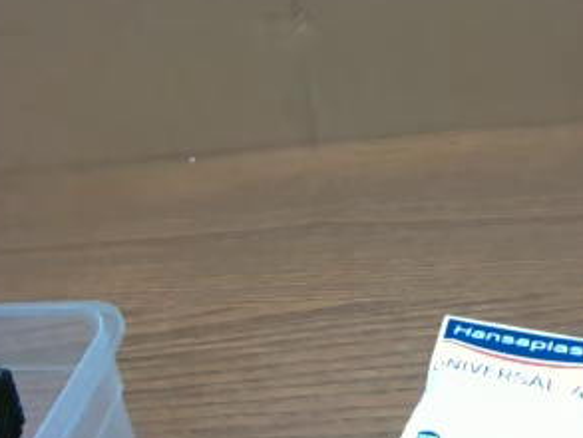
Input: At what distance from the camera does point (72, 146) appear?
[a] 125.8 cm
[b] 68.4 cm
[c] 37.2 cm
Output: [b]
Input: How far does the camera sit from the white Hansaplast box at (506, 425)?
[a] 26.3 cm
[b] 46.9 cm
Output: [a]
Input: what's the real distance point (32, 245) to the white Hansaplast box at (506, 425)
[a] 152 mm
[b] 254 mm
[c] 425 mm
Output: [c]
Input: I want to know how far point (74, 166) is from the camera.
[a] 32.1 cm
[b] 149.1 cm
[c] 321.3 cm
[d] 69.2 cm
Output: [d]
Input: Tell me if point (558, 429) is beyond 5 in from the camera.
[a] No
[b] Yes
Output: [b]
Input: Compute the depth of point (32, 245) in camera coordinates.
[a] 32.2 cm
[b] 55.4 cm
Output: [b]
